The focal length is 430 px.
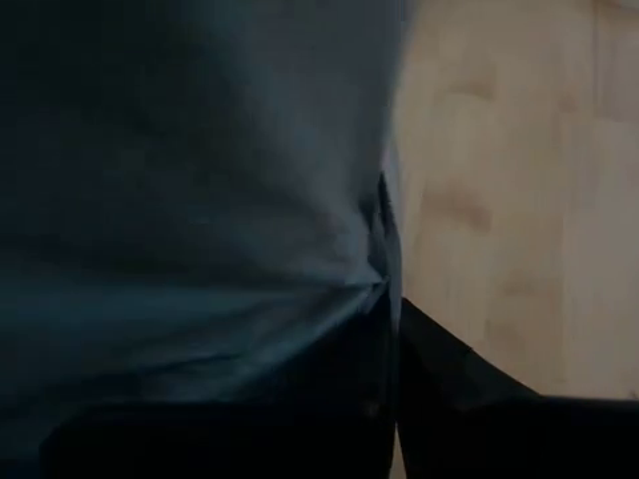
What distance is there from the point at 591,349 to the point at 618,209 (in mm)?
93

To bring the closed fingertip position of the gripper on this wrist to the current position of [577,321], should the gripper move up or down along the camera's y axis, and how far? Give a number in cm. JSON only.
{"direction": "down", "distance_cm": 2.6}

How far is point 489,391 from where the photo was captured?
5.9 centimetres

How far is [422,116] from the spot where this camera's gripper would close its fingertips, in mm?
214

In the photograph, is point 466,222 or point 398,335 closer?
point 398,335

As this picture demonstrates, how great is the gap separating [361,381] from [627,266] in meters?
0.251

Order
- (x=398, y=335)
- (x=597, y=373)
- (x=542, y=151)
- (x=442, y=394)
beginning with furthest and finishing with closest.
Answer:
(x=542, y=151), (x=597, y=373), (x=398, y=335), (x=442, y=394)

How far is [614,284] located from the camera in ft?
0.789

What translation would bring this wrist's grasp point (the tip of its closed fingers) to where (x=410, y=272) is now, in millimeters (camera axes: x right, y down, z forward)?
(37, -1, 138)

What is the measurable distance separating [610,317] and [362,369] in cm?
22.8

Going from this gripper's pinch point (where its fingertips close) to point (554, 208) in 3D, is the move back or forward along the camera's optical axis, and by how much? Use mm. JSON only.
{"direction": "forward", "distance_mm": 152}

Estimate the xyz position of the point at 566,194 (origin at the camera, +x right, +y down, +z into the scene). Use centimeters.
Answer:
(15.5, -2.8, 26.4)

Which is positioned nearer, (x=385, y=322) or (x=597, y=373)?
(x=385, y=322)

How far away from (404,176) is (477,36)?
136 millimetres

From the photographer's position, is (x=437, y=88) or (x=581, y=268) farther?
(x=437, y=88)

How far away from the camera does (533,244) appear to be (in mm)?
251

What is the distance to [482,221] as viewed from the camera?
0.258 meters

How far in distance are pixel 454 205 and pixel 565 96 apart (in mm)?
123

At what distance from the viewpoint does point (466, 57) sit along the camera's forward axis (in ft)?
1.012

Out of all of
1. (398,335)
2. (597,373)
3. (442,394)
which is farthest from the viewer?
(597,373)

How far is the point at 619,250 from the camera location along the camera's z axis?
0.248m

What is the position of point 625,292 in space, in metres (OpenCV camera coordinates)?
(0.176, 0.030, 0.238)

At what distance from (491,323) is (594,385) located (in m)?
0.060

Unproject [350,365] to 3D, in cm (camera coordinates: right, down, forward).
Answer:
(0.5, 2.0, 6.9)

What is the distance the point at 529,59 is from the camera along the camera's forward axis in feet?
1.007

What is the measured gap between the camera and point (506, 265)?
24.7 cm

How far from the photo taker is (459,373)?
0.065m
